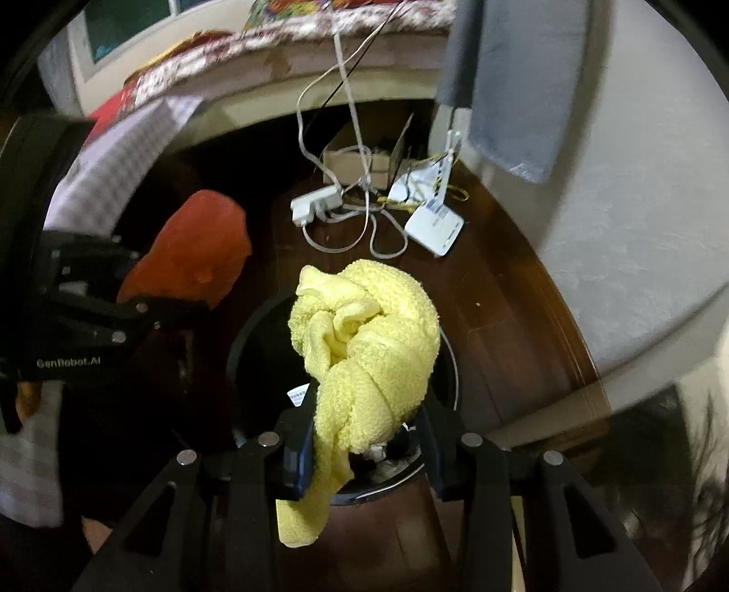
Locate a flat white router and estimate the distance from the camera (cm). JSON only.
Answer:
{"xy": [432, 226], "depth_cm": 63.1}

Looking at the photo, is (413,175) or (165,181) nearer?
(165,181)

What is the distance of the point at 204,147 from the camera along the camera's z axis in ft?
2.226

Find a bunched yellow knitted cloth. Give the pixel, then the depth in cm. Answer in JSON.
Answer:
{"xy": [369, 345], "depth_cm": 10.5}

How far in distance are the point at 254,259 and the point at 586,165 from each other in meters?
0.742

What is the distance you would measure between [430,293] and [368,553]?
529mm

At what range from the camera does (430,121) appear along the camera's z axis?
70.9 centimetres

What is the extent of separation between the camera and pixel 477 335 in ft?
1.783

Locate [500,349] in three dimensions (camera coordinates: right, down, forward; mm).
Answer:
(272, 74, 528)

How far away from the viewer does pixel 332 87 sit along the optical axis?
506 millimetres

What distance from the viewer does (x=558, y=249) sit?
471mm

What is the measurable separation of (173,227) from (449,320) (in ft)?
1.729

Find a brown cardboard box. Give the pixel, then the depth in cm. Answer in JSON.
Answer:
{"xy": [355, 159], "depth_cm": 68.2}

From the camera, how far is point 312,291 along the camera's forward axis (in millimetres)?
126

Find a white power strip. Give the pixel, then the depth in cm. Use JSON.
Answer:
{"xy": [314, 205], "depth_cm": 66.8}

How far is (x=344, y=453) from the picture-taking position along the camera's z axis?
0.093m

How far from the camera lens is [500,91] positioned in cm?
25.2

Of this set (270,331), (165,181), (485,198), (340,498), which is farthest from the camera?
(485,198)

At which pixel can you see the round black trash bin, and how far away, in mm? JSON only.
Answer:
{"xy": [255, 336], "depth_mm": 298}

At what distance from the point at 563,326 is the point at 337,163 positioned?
2.298 ft

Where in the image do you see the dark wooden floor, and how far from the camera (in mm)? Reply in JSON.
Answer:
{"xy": [500, 318], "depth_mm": 560}

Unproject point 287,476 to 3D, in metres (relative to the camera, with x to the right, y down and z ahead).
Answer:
(-0.022, 0.045, 0.067)

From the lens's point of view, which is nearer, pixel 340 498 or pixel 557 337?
pixel 340 498
